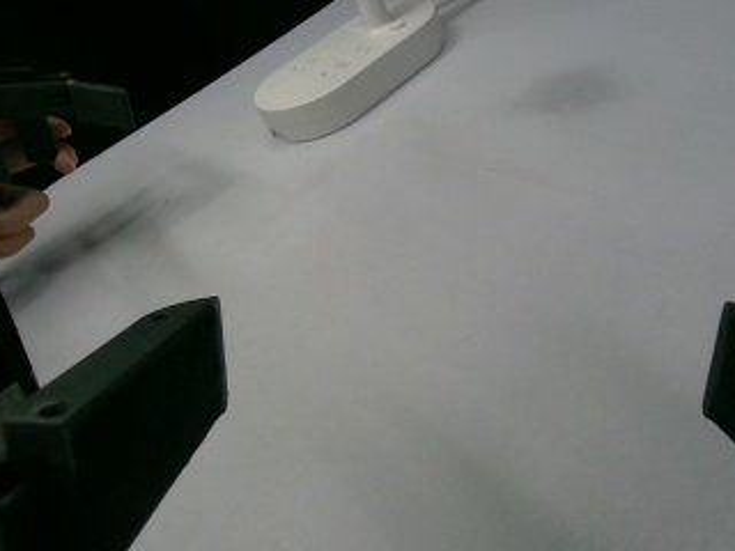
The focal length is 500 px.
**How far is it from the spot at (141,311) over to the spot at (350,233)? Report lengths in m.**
My estimate is 0.140 m.

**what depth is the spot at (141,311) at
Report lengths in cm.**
32.1 cm.

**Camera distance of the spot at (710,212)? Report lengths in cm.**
It's about 20.3 cm away.

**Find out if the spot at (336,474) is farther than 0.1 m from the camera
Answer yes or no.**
Yes.

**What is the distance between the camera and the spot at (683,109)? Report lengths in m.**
Looks like 0.254 m.

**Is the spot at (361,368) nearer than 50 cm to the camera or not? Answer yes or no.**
Yes.

